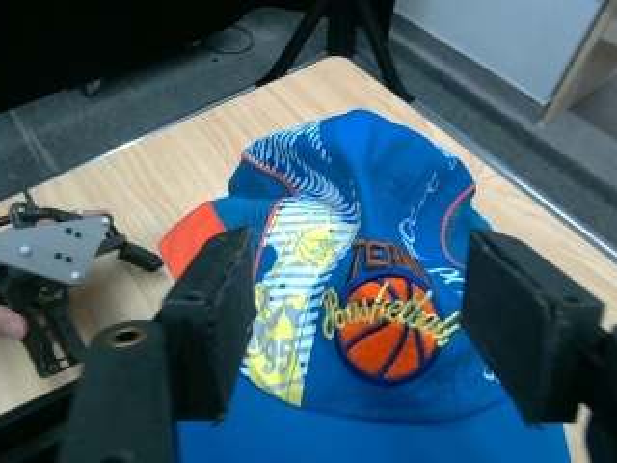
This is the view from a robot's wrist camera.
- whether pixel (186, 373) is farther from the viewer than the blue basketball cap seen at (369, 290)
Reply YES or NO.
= NO
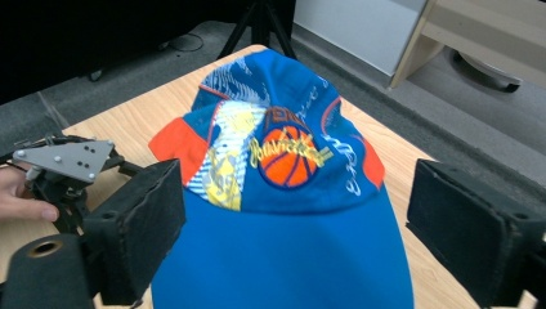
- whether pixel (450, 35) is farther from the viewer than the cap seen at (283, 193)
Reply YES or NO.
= YES
